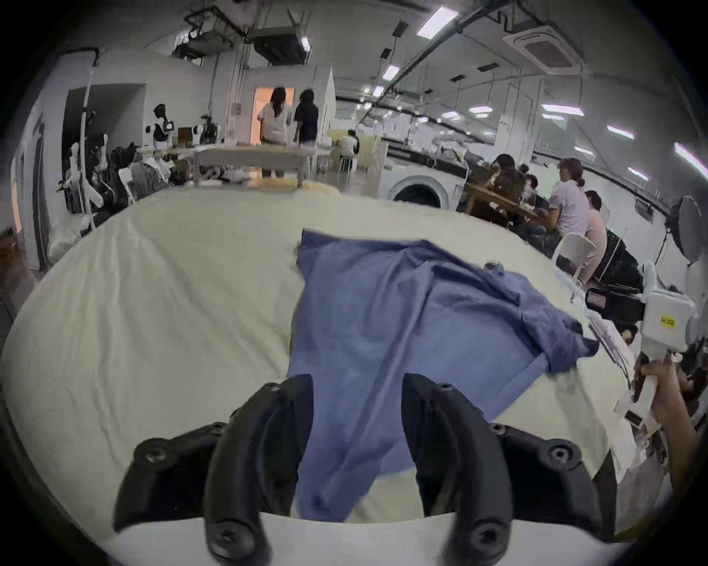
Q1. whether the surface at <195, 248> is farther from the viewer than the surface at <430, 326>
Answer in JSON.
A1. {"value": true}

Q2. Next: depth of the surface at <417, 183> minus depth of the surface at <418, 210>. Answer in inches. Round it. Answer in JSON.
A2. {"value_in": 13}

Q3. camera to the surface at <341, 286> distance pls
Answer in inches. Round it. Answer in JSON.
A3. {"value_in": 12}

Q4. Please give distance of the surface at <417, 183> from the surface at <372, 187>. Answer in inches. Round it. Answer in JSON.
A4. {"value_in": 12}

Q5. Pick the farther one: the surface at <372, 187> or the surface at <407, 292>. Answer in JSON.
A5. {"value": "surface at <372, 187>"}

